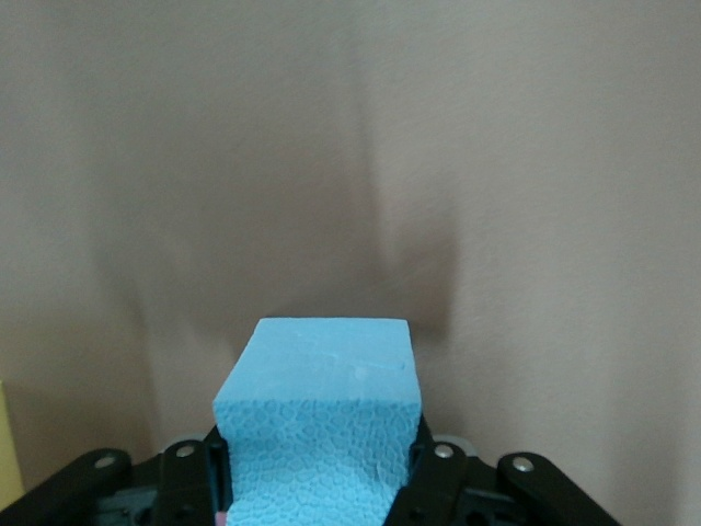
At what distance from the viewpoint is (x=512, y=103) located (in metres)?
0.150

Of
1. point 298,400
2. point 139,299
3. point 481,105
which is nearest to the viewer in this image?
point 298,400

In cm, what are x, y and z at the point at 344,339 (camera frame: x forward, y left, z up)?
(15.2, 0.3, -2.5)

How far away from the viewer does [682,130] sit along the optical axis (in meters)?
0.151

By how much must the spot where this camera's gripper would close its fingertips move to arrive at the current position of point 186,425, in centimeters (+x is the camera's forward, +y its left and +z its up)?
(2.3, 6.4, -0.8)

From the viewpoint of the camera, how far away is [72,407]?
187 millimetres

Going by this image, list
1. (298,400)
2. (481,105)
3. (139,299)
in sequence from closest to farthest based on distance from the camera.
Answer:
(298,400) → (481,105) → (139,299)

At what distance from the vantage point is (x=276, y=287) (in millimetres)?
170

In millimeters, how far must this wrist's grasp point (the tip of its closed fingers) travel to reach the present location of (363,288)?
56

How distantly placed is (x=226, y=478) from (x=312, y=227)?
0.294 feet

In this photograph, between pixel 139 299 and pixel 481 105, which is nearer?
pixel 481 105

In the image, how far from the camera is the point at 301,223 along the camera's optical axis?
163 mm

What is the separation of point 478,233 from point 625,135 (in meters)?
0.062

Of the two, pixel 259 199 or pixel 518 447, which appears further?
pixel 518 447

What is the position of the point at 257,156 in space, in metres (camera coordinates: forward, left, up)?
(0.158, 0.036, 0.042)

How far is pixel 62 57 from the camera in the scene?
15.2 cm

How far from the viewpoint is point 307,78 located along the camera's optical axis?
0.151m

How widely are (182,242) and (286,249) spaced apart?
0.041 meters

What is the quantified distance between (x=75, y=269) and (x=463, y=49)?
172 millimetres

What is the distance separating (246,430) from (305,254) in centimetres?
7.0

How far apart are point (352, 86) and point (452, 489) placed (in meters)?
0.129

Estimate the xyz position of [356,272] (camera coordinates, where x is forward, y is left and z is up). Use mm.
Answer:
(167, -1, -2)

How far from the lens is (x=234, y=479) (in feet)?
0.409

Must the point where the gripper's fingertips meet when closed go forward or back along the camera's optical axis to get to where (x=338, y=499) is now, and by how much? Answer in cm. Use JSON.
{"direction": "back", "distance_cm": 3.7}

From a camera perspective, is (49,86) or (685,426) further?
(685,426)

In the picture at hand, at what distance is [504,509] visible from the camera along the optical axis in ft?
0.335

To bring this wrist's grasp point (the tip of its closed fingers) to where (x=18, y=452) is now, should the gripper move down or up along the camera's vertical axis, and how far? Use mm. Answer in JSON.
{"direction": "down", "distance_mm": 22}
